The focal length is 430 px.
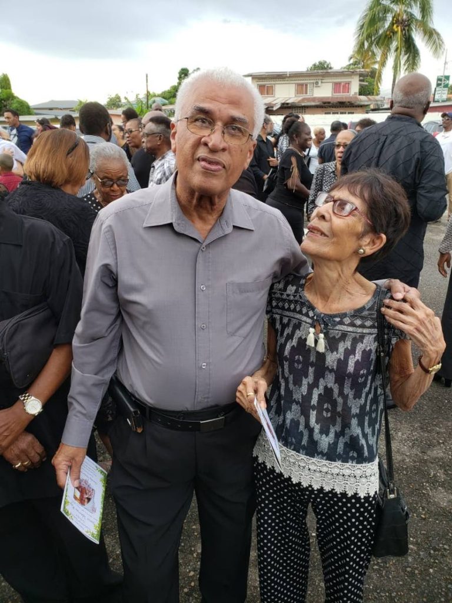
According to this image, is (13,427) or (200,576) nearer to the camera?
(13,427)

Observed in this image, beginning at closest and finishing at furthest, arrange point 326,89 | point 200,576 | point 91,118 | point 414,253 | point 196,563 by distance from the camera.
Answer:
point 200,576
point 196,563
point 414,253
point 91,118
point 326,89

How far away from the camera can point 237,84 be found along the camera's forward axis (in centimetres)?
146

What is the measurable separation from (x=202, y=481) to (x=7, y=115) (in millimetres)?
9977

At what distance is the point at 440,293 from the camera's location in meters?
6.04

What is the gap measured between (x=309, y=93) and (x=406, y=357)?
4907 centimetres

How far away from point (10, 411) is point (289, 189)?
14.9ft

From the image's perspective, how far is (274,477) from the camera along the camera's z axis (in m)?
1.69

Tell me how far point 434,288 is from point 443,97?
1153 inches

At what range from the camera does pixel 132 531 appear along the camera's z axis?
1653 millimetres

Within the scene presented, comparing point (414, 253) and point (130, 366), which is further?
point (414, 253)

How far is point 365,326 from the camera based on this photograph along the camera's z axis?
1505 millimetres

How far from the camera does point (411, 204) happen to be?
3.20 m

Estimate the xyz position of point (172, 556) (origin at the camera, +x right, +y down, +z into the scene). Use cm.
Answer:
(-21, 102, 172)

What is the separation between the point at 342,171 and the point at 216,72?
2434 millimetres

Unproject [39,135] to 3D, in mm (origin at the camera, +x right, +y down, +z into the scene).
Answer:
(-1021, -911, 2361)

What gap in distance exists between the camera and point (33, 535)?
1.86 m

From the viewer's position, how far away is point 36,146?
2311mm

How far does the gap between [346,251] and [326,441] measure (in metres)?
0.69

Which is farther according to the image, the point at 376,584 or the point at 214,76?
the point at 376,584

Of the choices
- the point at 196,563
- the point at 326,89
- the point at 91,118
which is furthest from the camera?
the point at 326,89

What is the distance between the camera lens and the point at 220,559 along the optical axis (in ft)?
5.96

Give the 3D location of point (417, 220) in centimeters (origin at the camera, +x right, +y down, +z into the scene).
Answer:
(143, -60, 321)
